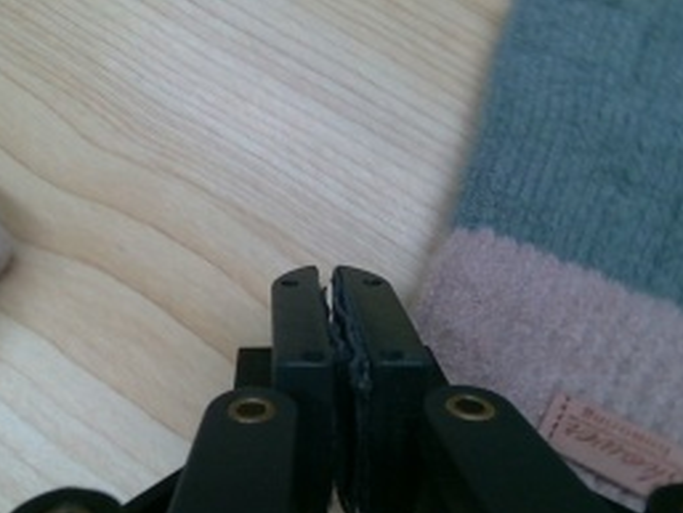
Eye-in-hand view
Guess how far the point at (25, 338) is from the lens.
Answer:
Approximately 11.5 cm.
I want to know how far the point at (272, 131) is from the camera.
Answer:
Approximately 13.2 cm.
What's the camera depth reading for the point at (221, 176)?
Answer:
Approximately 12.8 cm.
